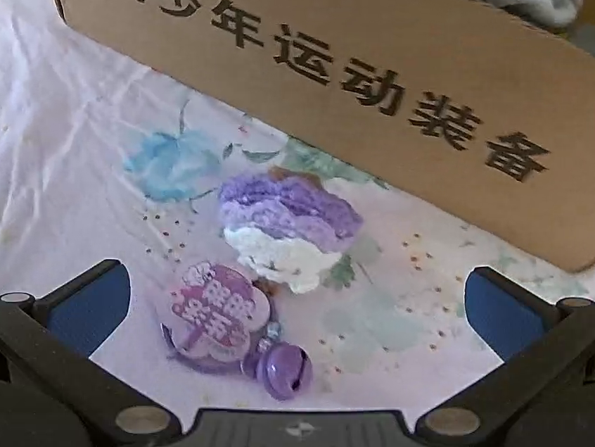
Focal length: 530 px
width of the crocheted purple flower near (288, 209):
2.1 cm
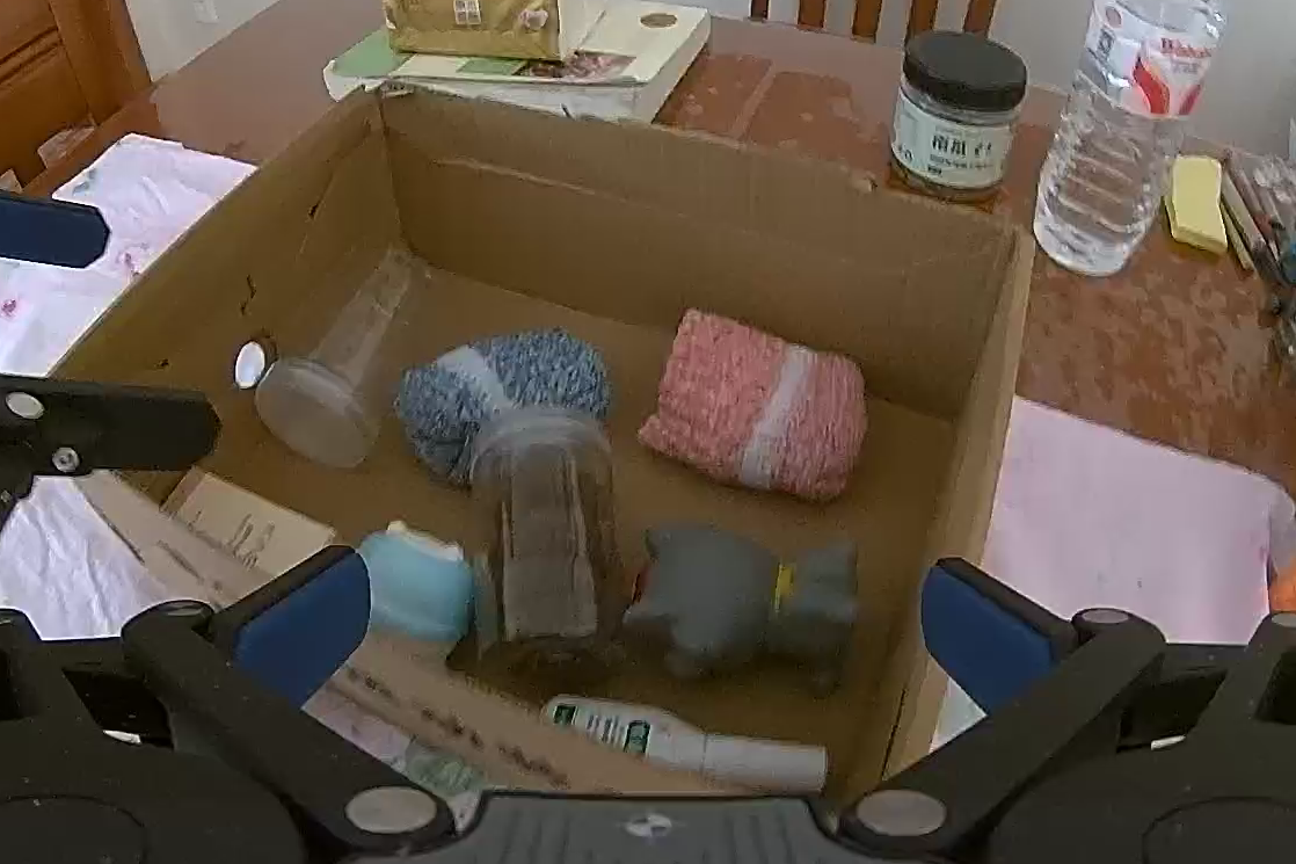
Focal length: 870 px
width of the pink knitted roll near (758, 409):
8.0 cm
